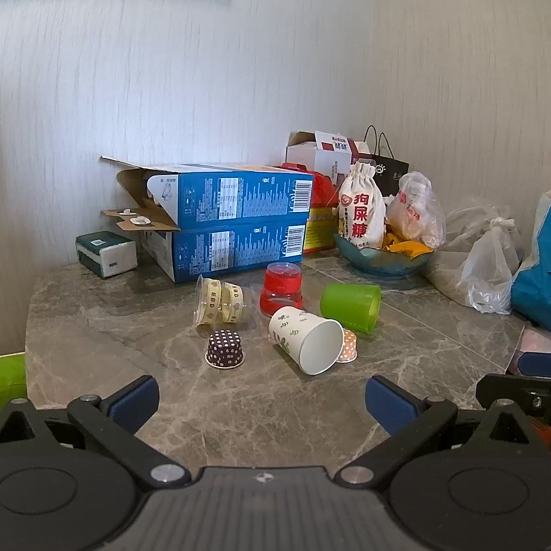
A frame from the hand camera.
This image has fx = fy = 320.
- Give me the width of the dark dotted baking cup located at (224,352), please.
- 42 mm
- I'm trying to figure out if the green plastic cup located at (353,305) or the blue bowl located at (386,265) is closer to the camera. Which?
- The green plastic cup
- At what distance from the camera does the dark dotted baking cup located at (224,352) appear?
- 382 mm
